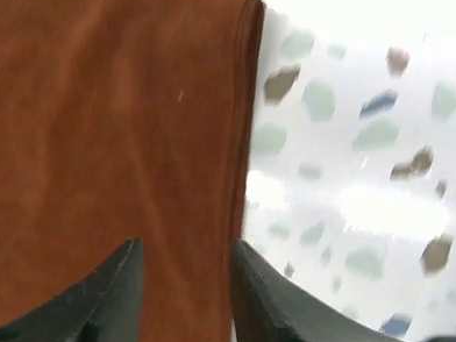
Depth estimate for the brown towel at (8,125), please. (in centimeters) 25.6 centimeters
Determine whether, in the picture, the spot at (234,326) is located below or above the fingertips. below
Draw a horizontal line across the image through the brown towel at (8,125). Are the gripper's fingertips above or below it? below
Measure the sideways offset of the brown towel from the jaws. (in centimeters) 10.0 centimeters to the left
